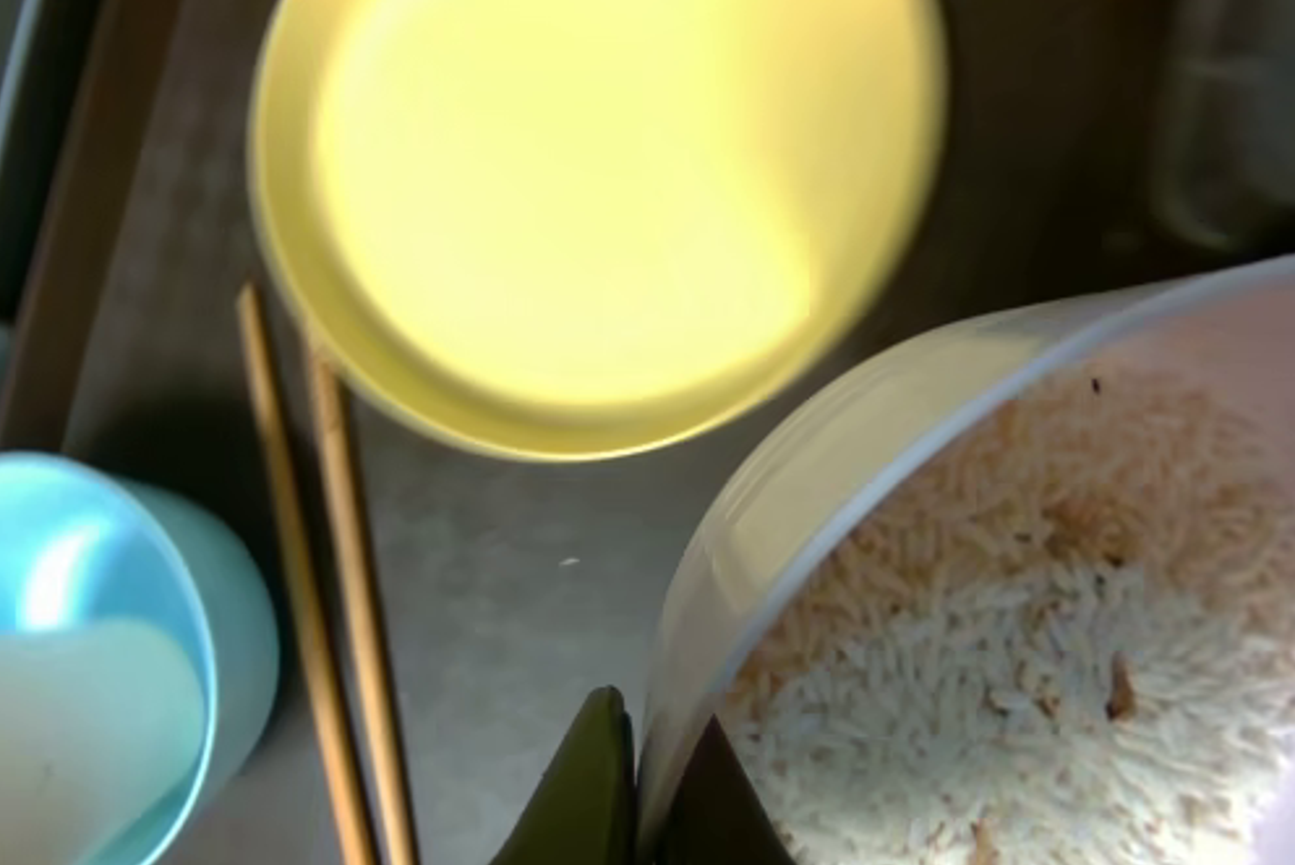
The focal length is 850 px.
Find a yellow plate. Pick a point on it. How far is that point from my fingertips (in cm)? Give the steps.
Where the fingertips would meet: pixel (632, 760), depth ≈ 9.5 cm
Yellow plate: pixel (593, 173), depth ≈ 24.0 cm
Ahead = object depth − fingertip depth = 24.0 − 9.5 = 14.5 cm
Right of the fingertips ≈ -1.1 cm
Down from the fingertips ≈ -11.3 cm
Distance = √(ahead² + right² + down²) = √(14.5² + (-1.1)² + (-11.3)²) = 18.4 cm
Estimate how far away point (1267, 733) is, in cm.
12.8
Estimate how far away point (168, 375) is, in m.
0.269
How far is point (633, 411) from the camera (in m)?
0.233
